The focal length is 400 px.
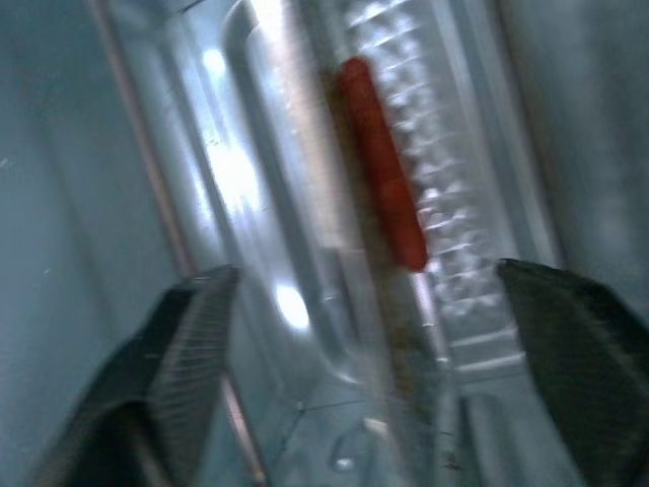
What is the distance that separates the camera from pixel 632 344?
63 millimetres

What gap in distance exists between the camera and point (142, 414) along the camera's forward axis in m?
0.058

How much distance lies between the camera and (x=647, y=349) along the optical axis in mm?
62

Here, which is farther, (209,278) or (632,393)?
(209,278)

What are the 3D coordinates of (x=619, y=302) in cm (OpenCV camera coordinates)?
(5.3, 1.1, 7.0)

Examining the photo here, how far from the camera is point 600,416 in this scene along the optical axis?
0.066 metres

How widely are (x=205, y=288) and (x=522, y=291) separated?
6.8cm

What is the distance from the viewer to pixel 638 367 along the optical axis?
2.36 inches

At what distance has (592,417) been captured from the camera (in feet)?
0.222

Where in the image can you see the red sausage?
(384, 167)

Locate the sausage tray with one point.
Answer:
[456, 264]

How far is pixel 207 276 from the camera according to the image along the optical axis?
3.49 inches

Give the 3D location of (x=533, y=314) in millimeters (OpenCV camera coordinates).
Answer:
(46, 15, 85)

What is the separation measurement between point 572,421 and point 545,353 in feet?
0.045

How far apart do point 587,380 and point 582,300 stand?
0.046 ft

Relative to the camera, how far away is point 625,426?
61 millimetres

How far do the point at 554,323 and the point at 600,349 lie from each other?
1.3cm
